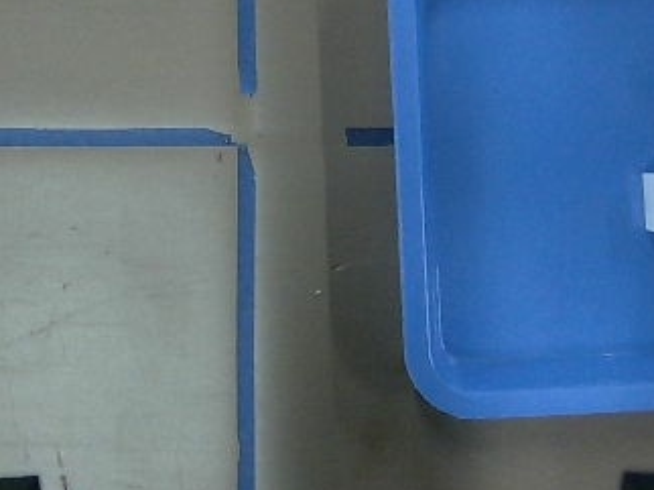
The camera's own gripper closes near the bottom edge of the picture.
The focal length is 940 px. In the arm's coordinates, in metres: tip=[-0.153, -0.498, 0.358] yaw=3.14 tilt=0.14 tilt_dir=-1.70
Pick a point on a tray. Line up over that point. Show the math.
Tray: pixel (579, 51)
Going straight down, the gripper lands at: (280, 264)
Offset right in the image ≈ 0.170 m
Offset up in the image ≈ 0.115 m
Image right, in the arm's axes = (cos(yaw), sin(yaw)) = (cos(3.14), sin(3.14)) = (-1.000, 0.002)
Image up, in the arm's axes = (-sin(yaw), cos(yaw)) = (-0.002, -1.000)
Move = offset right * image right + offset up * image up = 0.170 * (-1.000, 0.002) + 0.115 * (-0.002, -1.000) = (-0.170, -0.115) m
New position = tip + move = (-0.153, -0.498) + (-0.170, -0.115) = (-0.323, -0.613) m
Length of the move = sqrt((-0.170)^2 + (-0.115)^2) = 0.205 m
Lined up before moving (within 0.02 m)? 0.205 >= 0.02, so no
